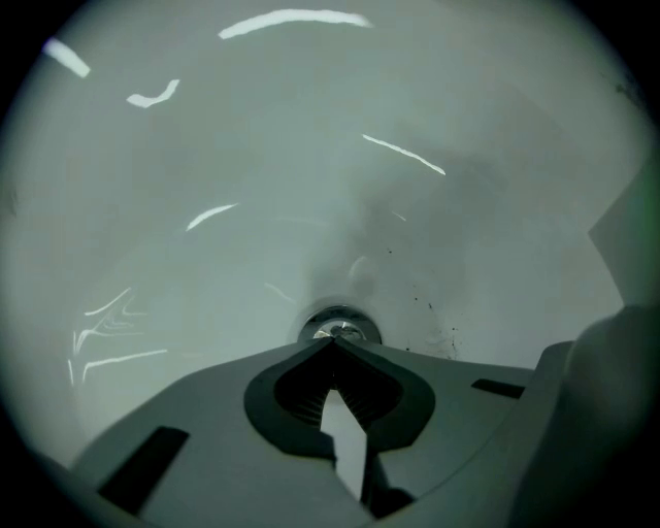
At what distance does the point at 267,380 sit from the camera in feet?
0.196

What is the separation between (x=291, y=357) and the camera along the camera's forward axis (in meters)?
0.078

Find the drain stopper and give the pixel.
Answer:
(337, 328)
